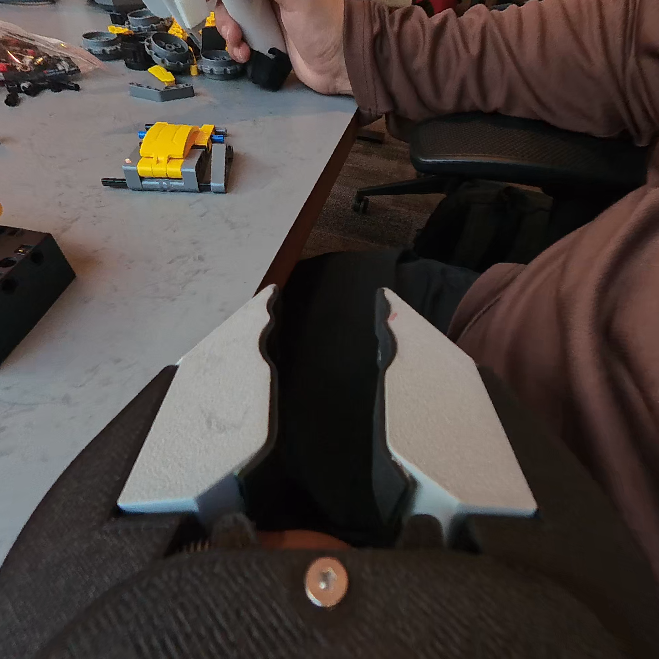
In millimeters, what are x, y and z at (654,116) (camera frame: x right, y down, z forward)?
(237, -155, 265)

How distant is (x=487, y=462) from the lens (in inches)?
2.76

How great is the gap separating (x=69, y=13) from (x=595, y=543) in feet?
2.12

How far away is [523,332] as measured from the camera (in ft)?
0.62

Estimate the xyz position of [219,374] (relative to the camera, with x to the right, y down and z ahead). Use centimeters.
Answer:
(-2.7, 1.1, 9.0)

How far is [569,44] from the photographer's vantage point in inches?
10.37

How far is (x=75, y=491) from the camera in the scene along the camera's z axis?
6.5 centimetres

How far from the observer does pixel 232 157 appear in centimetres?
24.9

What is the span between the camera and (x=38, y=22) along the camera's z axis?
39.7 centimetres

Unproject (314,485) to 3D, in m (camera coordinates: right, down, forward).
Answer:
(-0.008, 0.091, 0.214)

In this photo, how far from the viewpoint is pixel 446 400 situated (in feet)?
0.27

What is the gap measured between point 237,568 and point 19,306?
14.8cm

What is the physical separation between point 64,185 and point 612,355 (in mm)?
291

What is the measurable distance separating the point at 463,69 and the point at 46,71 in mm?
336

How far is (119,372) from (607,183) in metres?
0.34

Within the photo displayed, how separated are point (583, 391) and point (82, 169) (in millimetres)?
292

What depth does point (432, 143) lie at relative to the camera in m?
0.29

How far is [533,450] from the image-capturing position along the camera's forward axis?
0.07m
